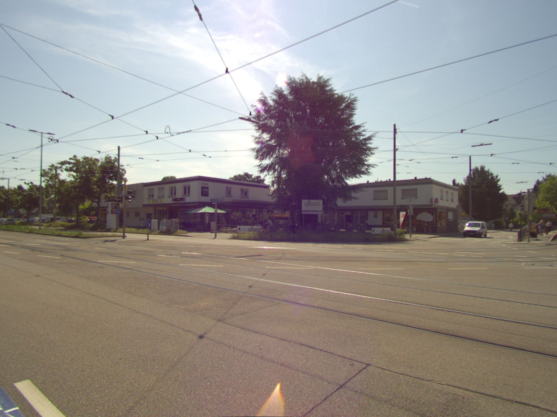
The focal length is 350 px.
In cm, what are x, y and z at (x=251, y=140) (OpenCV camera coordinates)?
(-345, -852, 4457)

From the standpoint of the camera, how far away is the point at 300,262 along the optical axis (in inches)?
514

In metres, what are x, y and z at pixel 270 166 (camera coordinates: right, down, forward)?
(-0.99, -5.06, 43.30)

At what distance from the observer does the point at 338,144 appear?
41.7 metres

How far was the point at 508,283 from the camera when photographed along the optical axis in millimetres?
8962

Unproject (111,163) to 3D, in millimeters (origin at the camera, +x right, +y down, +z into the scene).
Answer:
(-24456, -6443, 49696)

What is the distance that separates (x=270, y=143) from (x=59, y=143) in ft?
97.6

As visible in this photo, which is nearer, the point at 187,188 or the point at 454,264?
the point at 454,264

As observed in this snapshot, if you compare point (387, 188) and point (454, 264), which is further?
point (387, 188)

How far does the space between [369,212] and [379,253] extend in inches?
1528

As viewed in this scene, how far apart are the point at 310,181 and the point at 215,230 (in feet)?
47.4

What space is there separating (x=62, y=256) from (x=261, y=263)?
8533mm

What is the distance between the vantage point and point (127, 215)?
6035cm

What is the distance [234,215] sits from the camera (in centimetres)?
4034

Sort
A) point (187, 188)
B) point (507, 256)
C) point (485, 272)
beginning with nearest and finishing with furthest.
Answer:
point (485, 272), point (507, 256), point (187, 188)

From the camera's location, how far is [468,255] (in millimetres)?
16587

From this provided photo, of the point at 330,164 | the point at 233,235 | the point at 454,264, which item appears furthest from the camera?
the point at 330,164

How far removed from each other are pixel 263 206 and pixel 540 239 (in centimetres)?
2998

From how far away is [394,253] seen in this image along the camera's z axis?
57.2 feet

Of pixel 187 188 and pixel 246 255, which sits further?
pixel 187 188

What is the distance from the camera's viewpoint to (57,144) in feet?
57.0

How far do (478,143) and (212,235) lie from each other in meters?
26.7

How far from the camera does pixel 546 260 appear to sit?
15.3 meters
